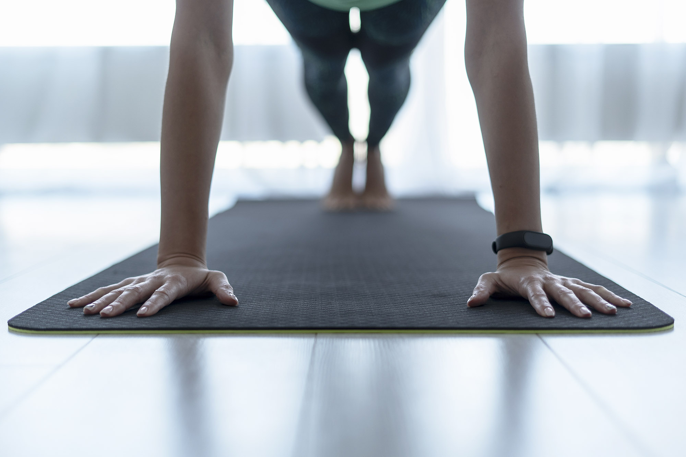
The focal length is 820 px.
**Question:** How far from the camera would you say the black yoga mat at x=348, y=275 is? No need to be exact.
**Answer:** roughly 837 mm

